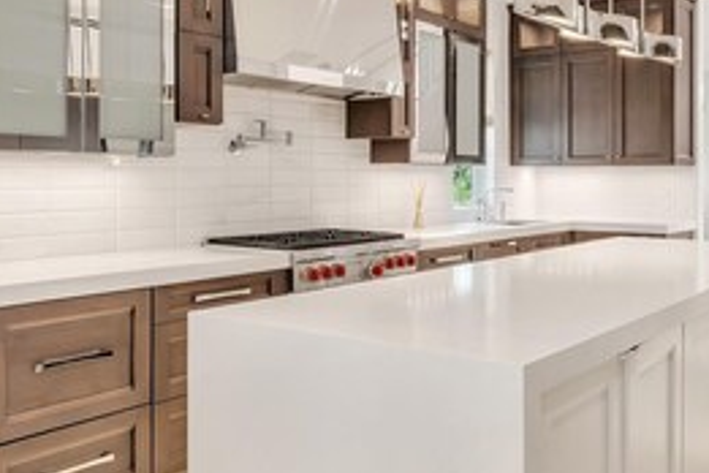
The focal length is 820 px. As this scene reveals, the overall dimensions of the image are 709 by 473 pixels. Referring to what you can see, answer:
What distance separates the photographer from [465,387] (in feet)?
5.25

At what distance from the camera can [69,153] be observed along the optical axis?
3.39 metres

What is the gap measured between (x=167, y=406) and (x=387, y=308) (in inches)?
59.5

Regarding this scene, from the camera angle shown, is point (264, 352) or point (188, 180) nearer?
point (264, 352)

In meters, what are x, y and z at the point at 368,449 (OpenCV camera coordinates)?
(0.04, 0.44, 1.78)

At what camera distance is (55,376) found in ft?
9.84

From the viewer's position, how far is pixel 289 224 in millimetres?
4654

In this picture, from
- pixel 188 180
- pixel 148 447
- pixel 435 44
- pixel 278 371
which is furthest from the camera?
pixel 435 44

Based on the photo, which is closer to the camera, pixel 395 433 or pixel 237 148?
pixel 395 433

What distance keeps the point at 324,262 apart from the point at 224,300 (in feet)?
1.72

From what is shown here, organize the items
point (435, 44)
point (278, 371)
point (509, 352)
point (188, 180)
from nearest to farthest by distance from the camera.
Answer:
point (509, 352) < point (278, 371) < point (188, 180) < point (435, 44)

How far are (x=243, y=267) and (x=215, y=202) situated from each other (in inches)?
32.7

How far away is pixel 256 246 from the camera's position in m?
3.94

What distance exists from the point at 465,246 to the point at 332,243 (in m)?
1.03

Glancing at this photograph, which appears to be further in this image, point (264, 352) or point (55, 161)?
point (55, 161)

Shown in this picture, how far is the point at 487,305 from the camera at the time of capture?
7.04 feet

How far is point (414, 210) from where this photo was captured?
551 cm

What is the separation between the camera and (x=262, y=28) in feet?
12.8

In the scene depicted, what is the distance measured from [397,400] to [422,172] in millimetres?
3953

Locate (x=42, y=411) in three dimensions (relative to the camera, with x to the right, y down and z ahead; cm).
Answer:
(-102, 57, 297)

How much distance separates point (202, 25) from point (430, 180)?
235 centimetres

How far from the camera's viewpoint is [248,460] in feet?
6.64

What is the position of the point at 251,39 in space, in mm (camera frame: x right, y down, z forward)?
(-466, -931, 3854)
